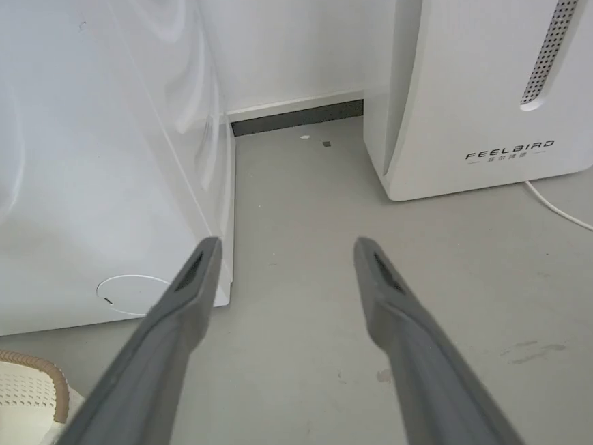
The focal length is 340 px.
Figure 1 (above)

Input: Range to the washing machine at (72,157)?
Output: 11.4 in
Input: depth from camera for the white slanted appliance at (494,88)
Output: 18.2 in
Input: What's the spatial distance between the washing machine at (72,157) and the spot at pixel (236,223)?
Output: 15.7 in
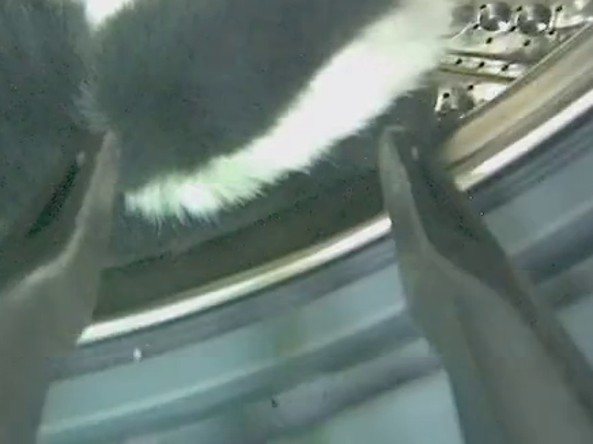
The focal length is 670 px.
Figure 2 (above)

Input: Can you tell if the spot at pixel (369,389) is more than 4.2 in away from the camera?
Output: yes
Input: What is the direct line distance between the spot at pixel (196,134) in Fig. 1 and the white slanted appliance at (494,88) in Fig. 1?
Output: 16.3 in
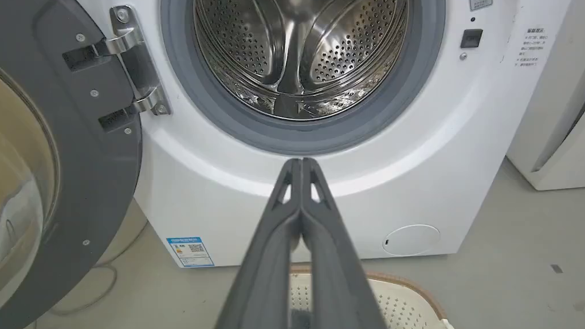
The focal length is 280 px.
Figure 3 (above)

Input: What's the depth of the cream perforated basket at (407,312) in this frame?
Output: 17.9 in
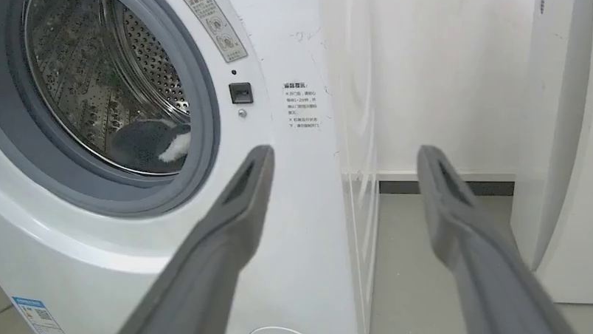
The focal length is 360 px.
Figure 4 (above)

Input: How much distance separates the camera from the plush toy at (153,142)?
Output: 24.2 in
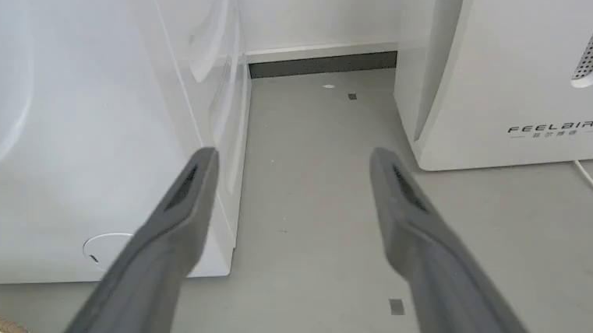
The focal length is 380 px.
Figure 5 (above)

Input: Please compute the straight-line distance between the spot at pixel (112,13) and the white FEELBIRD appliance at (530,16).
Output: 16.8 in
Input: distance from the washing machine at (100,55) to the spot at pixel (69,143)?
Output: 4.2 in
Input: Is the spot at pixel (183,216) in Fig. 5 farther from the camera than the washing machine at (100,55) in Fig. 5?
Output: no
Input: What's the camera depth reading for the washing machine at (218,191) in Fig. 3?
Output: 18.9 in
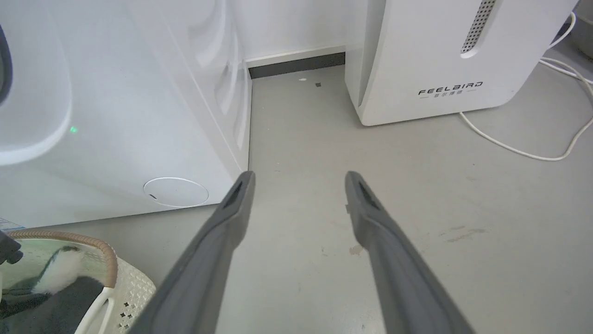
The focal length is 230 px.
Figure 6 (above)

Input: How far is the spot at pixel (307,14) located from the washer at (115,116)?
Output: 24.1 in
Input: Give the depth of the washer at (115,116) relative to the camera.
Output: 11.1 in
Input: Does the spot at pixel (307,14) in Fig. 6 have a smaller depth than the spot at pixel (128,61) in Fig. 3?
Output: no
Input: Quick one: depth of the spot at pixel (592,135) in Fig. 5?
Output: 22.6 in
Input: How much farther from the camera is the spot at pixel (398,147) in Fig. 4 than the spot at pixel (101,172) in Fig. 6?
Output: 22.0 in
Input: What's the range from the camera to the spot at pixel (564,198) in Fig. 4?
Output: 19.8 in
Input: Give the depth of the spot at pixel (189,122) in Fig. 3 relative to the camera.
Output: 16.5 in
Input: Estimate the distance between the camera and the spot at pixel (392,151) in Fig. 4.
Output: 36.7 in
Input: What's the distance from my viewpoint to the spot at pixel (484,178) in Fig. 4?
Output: 35.1 in
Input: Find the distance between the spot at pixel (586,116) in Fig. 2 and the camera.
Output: 5.6 in
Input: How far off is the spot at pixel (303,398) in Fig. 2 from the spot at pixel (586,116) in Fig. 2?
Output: 3.3 in
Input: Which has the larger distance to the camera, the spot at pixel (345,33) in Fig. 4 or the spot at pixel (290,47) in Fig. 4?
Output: the spot at pixel (345,33) in Fig. 4
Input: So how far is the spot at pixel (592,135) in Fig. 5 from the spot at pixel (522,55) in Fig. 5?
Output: 8.8 in
